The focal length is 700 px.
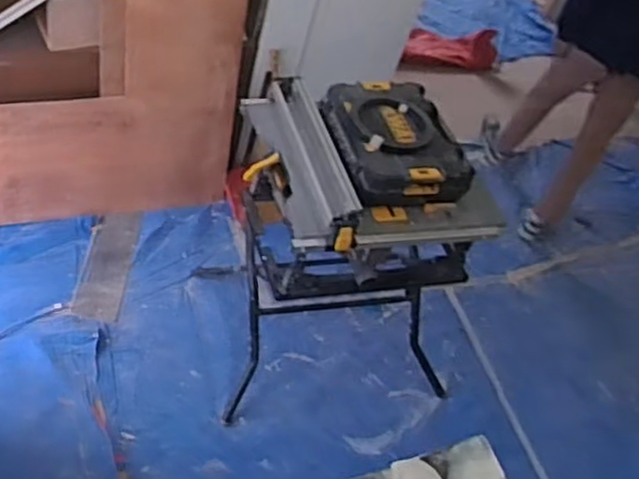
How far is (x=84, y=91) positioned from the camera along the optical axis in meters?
2.655

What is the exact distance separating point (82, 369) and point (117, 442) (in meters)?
0.316

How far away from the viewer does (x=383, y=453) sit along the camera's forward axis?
2.604 metres

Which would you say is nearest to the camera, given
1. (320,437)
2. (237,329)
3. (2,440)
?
(2,440)

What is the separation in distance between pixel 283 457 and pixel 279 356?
0.521 metres

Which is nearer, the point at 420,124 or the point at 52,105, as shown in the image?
the point at 420,124

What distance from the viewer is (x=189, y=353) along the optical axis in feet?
8.551

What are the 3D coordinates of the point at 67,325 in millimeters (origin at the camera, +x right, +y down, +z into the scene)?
(-938, 322, 2494)

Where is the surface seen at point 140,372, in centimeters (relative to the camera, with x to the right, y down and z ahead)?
(-65.3, 48.9, 248.6)

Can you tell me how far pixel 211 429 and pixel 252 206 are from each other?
30.82 inches

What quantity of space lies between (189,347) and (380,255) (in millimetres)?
816

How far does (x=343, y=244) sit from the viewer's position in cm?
197.3

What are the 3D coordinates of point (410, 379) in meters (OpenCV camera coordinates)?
(0.324, 0.537, 2.771)

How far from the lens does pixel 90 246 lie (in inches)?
110.75

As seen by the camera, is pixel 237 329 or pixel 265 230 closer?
pixel 265 230

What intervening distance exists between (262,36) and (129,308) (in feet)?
3.925

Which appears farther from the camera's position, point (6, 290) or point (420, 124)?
point (6, 290)

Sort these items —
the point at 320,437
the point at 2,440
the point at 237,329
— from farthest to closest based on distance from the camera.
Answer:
the point at 237,329, the point at 320,437, the point at 2,440

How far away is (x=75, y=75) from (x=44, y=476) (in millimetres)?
1493

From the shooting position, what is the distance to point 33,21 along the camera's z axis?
252.7 cm

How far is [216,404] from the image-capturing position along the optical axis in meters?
2.477

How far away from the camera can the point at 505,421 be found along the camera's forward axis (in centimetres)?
270.0

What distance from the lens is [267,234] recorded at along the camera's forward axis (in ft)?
7.666
